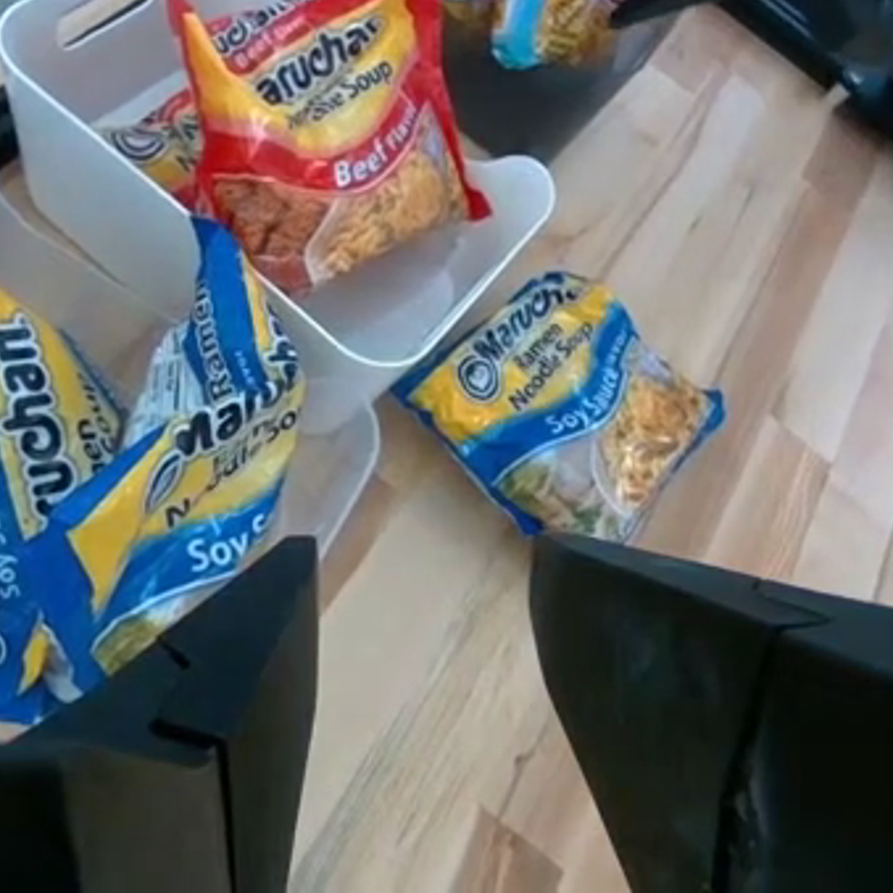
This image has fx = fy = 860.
> How should the TCP move vertically in its camera image, up or down, to point straight at the white bin at 101,25? Tell me briefly.
Up, in the image.
> After a 6.3 in push forward along its pointing axis, is the end effector still shy of the white bin at 101,25? (Y/N)
Y
> I need to line up with the white bin at 101,25. How far sideways? Reply in plain English.
4.4 in to the left to line up with the white bin at 101,25.
